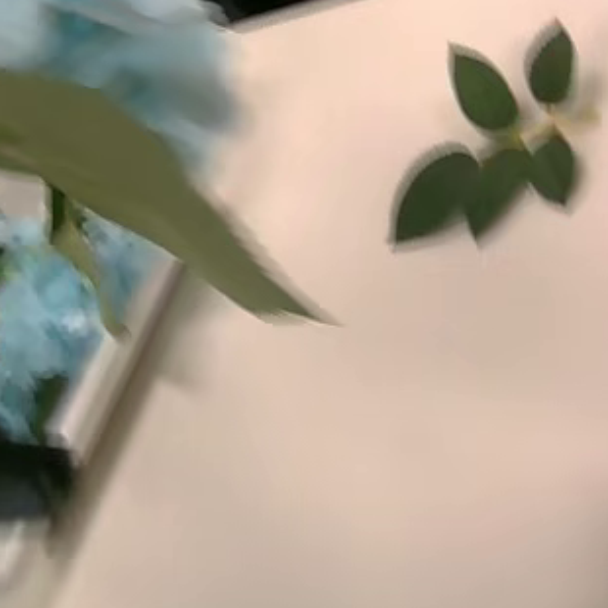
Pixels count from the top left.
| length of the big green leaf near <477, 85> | 6 centimeters |
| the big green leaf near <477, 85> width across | 3 centimeters |
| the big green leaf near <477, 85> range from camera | 44 centimeters |
